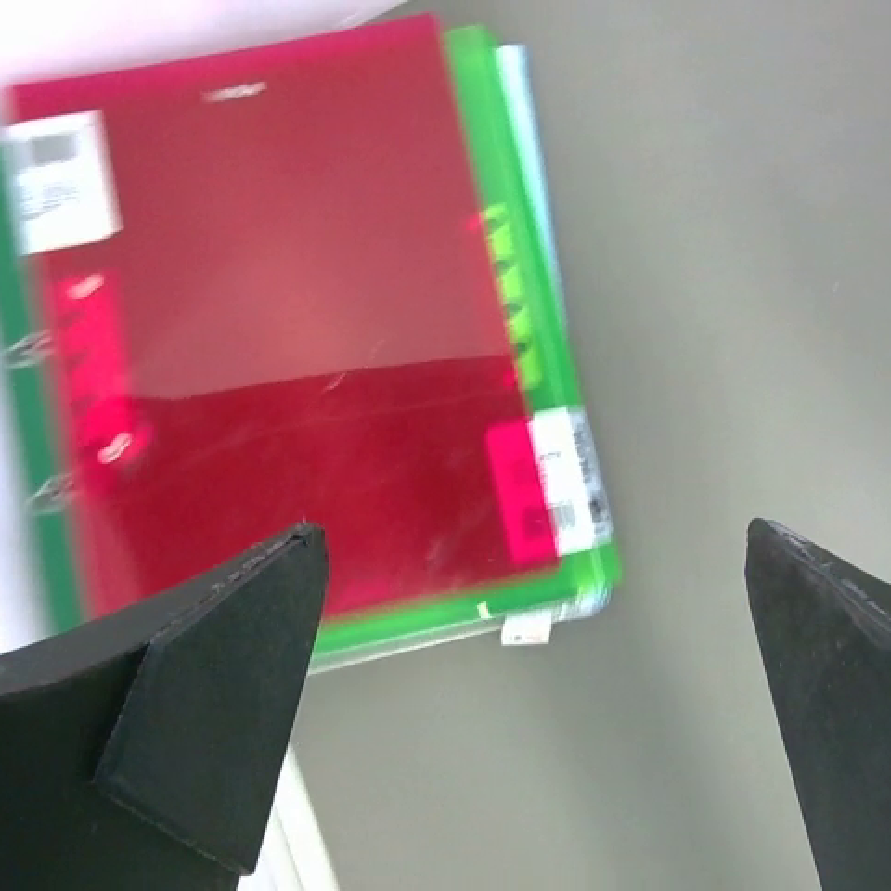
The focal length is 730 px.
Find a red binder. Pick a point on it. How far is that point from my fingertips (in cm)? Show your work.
Where the fingertips would meet: pixel (531, 540), depth ~ 14.9 cm
Red binder: pixel (251, 242), depth ~ 38.8 cm
Ahead = object depth - fingertip depth = 38.8 - 14.9 = 23.9 cm
Right of the fingertips ~ -14.9 cm
Down from the fingertips ~ -12.9 cm
Straight-line distance = sqrt(ahead**2 + right**2 + down**2) = sqrt(23.9**2 + (-14.9)**2 + (-12.9)**2) = 31.0 cm
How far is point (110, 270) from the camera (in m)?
0.386
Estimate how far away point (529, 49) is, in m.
0.415
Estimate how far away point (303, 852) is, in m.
0.434
